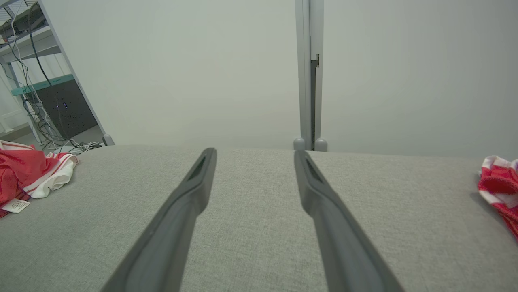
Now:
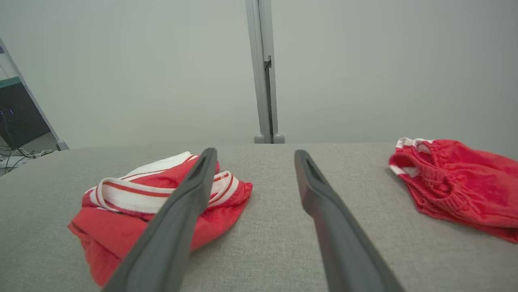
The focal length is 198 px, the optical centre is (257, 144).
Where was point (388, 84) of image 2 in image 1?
[456, 88]
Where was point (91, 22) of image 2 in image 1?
[139, 22]
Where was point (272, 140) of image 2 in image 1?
[313, 145]
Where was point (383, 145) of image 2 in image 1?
[459, 161]
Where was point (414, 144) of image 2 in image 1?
[513, 166]
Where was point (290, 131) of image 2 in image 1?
[333, 136]
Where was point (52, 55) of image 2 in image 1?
[102, 54]
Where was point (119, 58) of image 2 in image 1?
[164, 58]
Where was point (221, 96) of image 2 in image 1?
[261, 97]
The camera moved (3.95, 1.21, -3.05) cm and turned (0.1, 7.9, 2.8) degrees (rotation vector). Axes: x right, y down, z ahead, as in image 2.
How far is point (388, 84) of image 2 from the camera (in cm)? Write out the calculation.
In image 1: (456, 88)
Lens distortion: too large to triangulate
Estimated depth ≈ 55.0 cm
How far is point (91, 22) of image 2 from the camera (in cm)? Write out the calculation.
In image 1: (139, 22)
Lens distortion: too large to triangulate
Estimated depth ≈ 60.3 cm
